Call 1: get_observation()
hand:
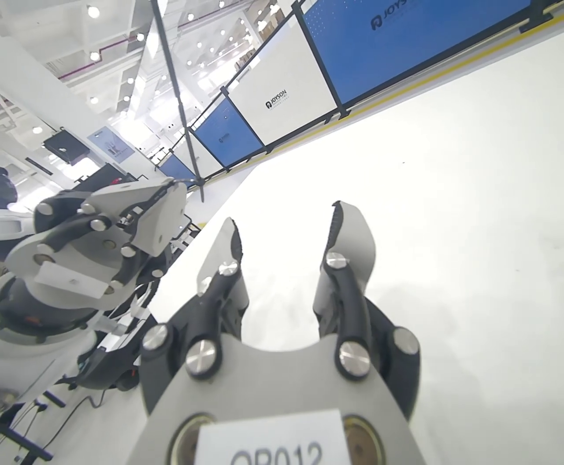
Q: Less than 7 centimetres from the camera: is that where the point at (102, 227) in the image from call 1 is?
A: No.
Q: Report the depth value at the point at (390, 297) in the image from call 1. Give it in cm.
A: Approximately 17.9 centimetres.
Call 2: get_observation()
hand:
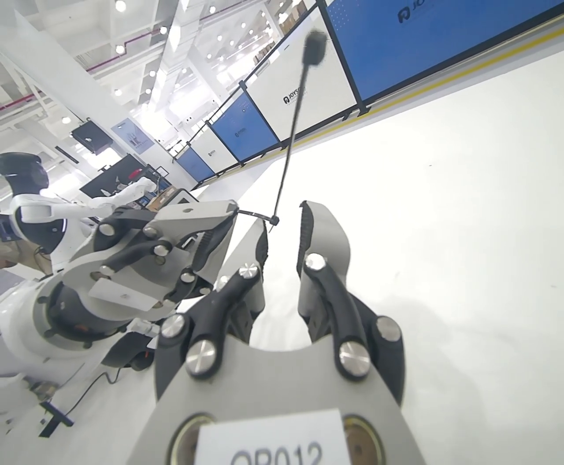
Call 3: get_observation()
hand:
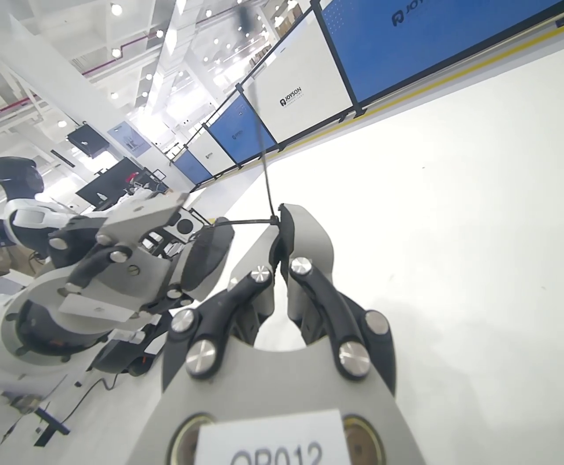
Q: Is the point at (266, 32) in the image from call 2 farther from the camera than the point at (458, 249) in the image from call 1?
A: Yes.
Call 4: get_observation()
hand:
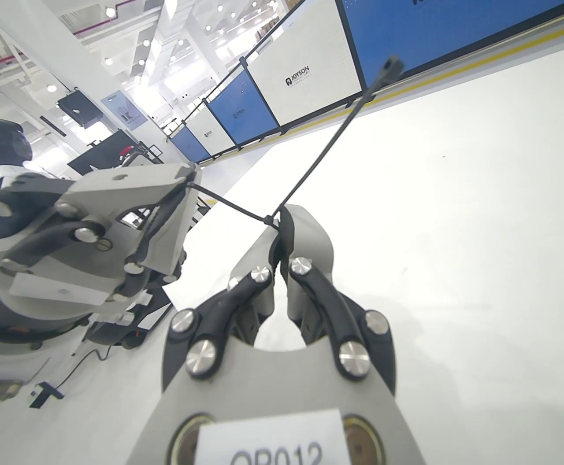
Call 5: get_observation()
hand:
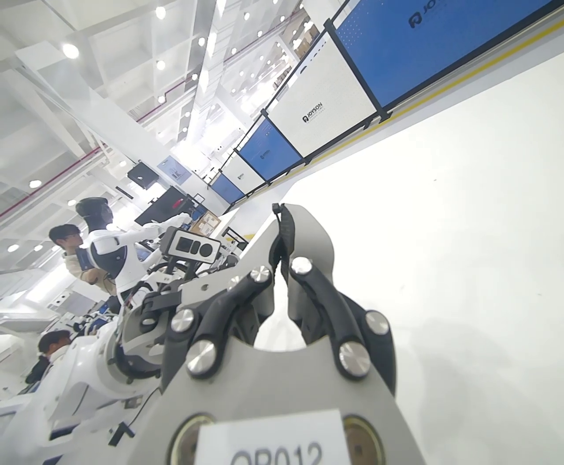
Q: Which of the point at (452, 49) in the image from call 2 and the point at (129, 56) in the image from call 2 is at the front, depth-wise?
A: The point at (452, 49) in the image from call 2.
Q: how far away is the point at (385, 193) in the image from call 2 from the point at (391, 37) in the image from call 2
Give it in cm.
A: Approximately 201.9 centimetres.
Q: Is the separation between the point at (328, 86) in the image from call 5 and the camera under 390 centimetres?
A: Yes.
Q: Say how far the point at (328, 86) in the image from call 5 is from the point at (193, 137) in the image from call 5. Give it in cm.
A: Approximately 432.5 centimetres.
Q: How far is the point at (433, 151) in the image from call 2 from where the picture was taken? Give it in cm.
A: Approximately 29.9 centimetres.
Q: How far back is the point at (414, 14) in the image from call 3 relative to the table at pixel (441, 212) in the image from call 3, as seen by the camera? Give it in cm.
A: Approximately 122.2 centimetres.
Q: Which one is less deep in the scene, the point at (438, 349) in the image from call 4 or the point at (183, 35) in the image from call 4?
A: The point at (438, 349) in the image from call 4.
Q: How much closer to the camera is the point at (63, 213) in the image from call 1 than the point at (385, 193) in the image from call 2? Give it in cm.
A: 16.9 centimetres.
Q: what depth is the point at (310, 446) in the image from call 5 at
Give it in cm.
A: Approximately 4.1 centimetres.
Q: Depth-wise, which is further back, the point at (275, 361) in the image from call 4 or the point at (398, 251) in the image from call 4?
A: The point at (398, 251) in the image from call 4.
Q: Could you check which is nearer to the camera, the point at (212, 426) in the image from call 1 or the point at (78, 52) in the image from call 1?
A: The point at (212, 426) in the image from call 1.
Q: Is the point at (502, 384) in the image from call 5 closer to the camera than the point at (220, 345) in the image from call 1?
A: No.
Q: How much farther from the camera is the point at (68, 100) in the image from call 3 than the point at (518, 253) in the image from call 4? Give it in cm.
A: 235.6 centimetres.
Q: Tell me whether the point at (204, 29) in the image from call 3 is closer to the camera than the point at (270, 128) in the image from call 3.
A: No.
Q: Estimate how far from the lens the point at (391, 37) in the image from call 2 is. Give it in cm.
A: Approximately 158.2 centimetres.
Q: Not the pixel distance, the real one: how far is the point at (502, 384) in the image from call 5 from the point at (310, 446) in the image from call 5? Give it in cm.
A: Approximately 17.3 centimetres.
